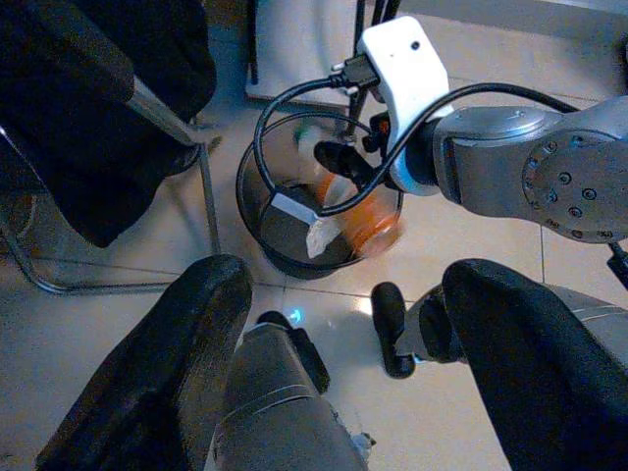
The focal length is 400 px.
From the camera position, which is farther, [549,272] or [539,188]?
[549,272]

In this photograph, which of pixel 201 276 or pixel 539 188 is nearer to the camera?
pixel 201 276

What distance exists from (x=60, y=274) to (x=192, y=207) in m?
0.259

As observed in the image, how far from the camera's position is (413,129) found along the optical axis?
0.251 metres

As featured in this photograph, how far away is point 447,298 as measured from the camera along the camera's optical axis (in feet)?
0.352

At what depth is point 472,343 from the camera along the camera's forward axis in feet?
0.305

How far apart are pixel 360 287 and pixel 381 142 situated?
1.736 ft

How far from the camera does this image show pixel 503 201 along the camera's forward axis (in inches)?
8.50

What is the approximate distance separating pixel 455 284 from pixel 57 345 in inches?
30.68

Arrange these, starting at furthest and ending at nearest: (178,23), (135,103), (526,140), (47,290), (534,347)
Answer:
(47,290) → (178,23) → (135,103) → (526,140) → (534,347)

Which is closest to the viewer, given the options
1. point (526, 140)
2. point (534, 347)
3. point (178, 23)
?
point (534, 347)

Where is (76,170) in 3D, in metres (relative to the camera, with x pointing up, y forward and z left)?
(0.062, 0.377, 0.231)

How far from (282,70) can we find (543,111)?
2.265 ft

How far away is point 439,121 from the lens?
0.246 m

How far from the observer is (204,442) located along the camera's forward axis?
0.077 m

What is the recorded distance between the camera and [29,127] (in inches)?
14.04

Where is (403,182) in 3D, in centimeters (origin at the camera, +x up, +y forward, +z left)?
(3.6, 27.0, -5.7)

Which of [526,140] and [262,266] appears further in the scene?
[262,266]

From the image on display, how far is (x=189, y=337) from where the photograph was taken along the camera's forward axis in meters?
0.065

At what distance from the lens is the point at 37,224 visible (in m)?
0.721

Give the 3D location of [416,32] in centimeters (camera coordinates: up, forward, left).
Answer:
(12.8, 25.0, -6.2)

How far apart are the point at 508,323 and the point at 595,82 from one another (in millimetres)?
1158

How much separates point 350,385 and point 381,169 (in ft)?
1.867
